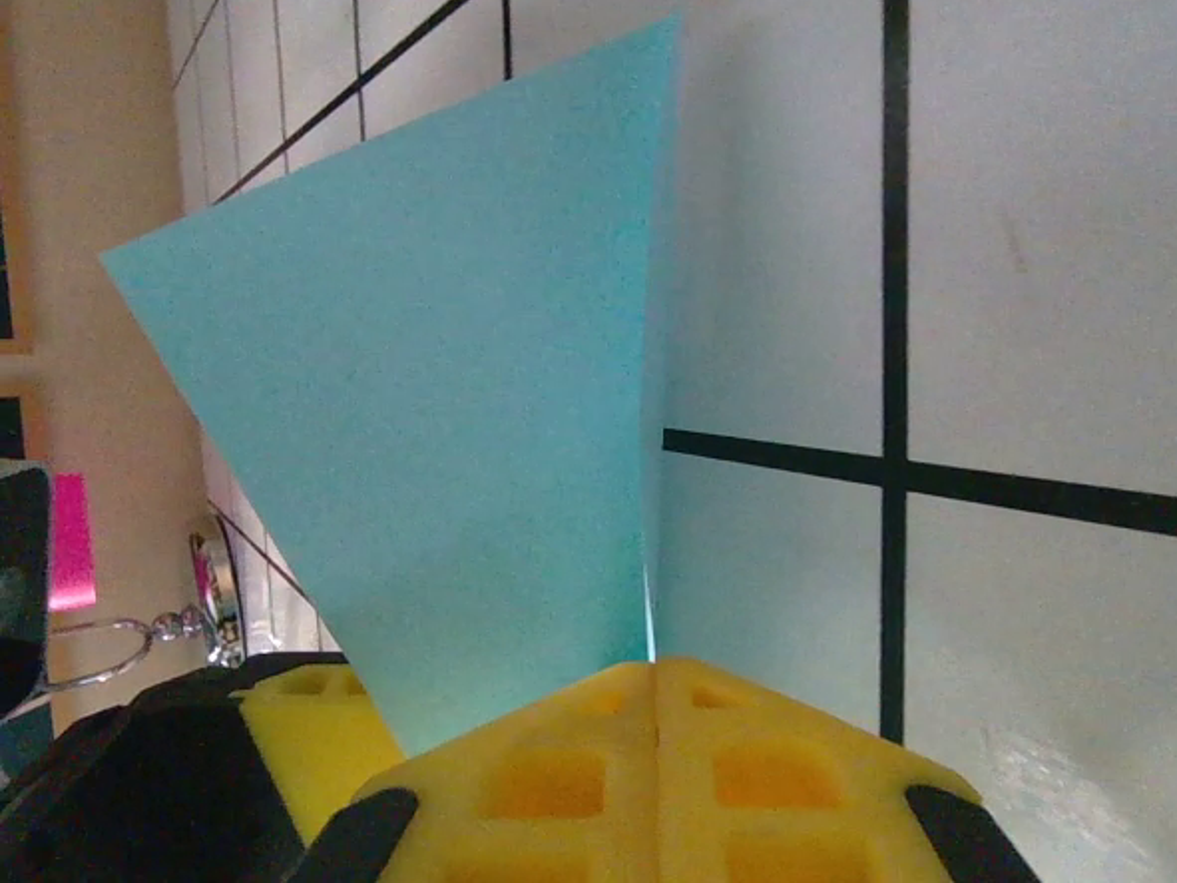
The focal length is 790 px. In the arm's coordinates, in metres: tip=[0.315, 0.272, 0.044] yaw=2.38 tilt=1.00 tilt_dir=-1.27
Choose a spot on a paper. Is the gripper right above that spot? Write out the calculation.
Paper: at (401, 329)
Where the gripper would land: (837, 645)
Gap right in the picture ≈ -0.060 m
Gap up in the picture ≈ 0.048 m
Picture right, in the arm's axes = (cos(yaw), sin(yaw)) = (cos(2.38), sin(2.38)) = (-0.724, 0.690)
Picture up, in the arm's axes = (-sin(yaw), cos(yaw)) = (-0.690, -0.724)
Move = gap right × picture right + gap up × picture up = -0.060 × (-0.724, 0.690) + 0.048 × (-0.690, -0.724) = (0.010, -0.076) m
Target = tip + move = (0.315, 0.272) + (0.010, -0.076) = (0.325, 0.196) m
Length of the move = √(0.010² + (-0.076)²) = 0.077 m
Lined up (within 0.02 m)? 0.077 ≥ 0.02, so no
